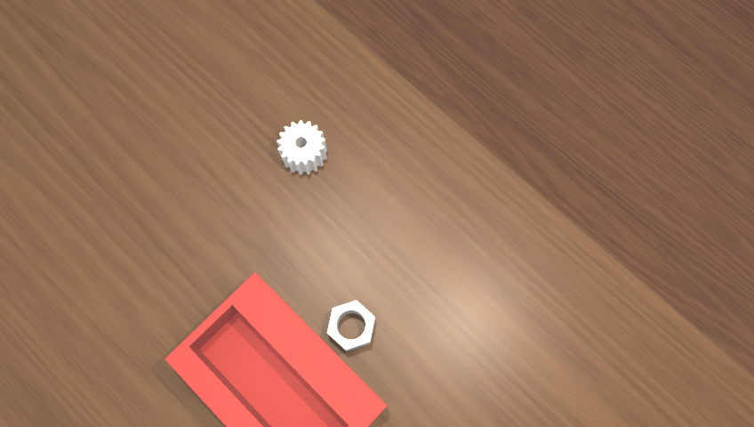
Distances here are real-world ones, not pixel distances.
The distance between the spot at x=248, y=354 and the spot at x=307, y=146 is 16.3 cm.
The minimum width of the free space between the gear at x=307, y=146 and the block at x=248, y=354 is 8.9 cm.
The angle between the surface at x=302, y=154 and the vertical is 90 degrees.
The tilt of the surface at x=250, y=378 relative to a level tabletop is 0 degrees.
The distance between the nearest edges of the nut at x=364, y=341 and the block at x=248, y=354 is 0.6 cm.
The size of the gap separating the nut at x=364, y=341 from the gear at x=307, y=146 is 11.1 cm.
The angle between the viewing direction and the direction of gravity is 16 degrees.
